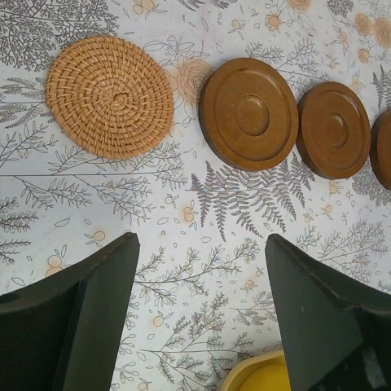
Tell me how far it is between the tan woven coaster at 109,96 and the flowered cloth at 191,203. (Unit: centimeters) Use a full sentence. The estimated distance from the flowered cloth at 191,203 to the tan woven coaster at 109,96 is 11.2 centimeters.
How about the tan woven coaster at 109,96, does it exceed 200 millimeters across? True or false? false
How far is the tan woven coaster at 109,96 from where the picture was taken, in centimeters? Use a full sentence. The tan woven coaster at 109,96 appears at a camera distance of 25.1 centimeters.
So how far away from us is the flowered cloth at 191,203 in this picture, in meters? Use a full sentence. The estimated depth of the flowered cloth at 191,203 from the camera is 0.286 meters.
